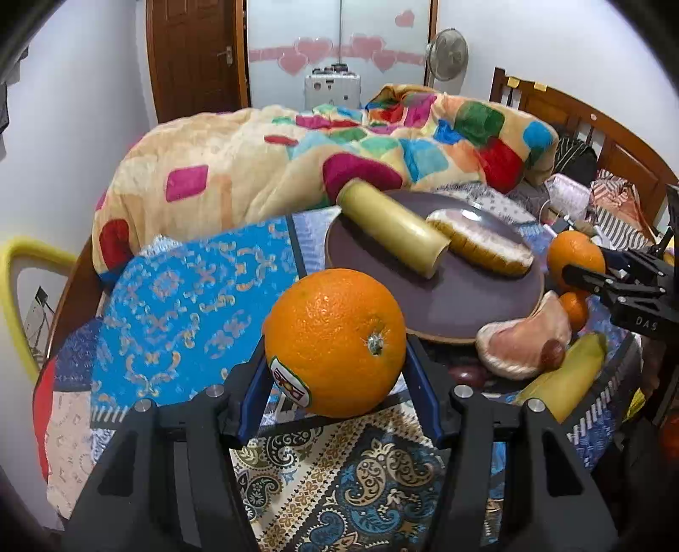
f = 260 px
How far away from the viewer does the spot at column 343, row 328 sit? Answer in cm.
about 8.4 centimeters
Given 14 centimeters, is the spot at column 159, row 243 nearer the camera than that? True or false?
false
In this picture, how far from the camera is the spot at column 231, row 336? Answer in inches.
about 6.7 inches
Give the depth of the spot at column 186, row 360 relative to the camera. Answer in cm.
about 15.4 centimeters
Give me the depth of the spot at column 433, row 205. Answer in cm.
about 26.6 centimeters
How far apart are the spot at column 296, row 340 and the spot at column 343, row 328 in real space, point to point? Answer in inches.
about 0.6 inches
